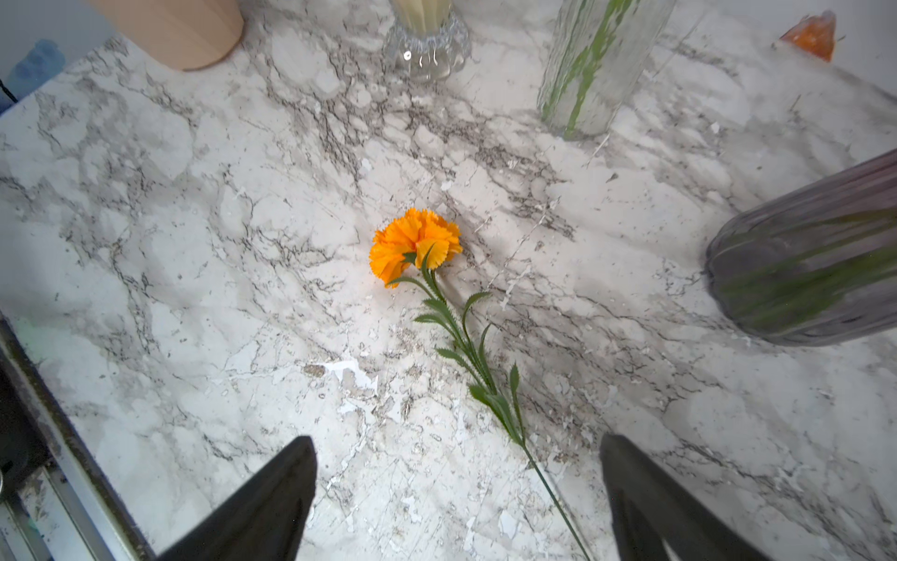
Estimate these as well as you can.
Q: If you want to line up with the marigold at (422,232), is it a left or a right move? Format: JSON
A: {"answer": "left"}
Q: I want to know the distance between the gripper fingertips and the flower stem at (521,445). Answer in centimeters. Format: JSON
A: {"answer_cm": 14}
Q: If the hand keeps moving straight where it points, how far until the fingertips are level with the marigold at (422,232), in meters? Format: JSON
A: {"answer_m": 0.16}
